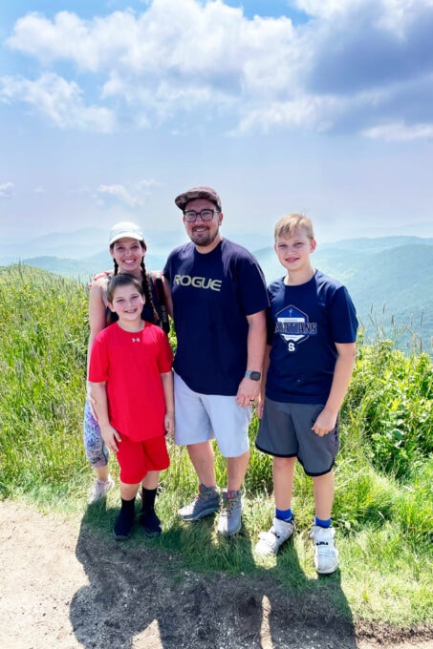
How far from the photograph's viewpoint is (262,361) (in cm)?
284

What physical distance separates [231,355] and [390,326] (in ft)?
12.2

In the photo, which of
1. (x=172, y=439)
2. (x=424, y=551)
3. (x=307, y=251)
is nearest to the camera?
(x=307, y=251)

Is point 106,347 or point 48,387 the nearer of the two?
point 106,347

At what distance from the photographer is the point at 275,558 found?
9.78ft

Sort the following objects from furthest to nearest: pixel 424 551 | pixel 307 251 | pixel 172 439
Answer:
pixel 172 439
pixel 424 551
pixel 307 251

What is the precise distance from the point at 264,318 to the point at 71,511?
2297mm

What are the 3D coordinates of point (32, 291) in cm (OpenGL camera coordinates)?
(-347, 62, -790)

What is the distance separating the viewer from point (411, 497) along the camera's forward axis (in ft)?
11.3

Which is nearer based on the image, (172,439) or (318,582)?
(318,582)

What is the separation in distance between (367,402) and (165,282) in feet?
8.86

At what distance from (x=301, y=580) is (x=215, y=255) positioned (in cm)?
226

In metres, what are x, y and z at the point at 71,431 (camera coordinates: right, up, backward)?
(-1.51, -1.12, -4.36)

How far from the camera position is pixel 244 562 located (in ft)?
9.63

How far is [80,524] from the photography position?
333 centimetres

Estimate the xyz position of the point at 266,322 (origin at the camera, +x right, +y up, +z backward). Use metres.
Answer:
(0.33, 0.02, -2.79)

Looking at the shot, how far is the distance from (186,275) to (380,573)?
2452mm

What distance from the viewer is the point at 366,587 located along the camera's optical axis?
2768mm

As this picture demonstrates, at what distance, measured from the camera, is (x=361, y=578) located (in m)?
2.83

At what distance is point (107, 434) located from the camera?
9.53 ft

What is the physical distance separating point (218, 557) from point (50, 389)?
8.81 feet

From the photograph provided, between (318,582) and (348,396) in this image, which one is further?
(348,396)

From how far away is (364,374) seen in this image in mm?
4914
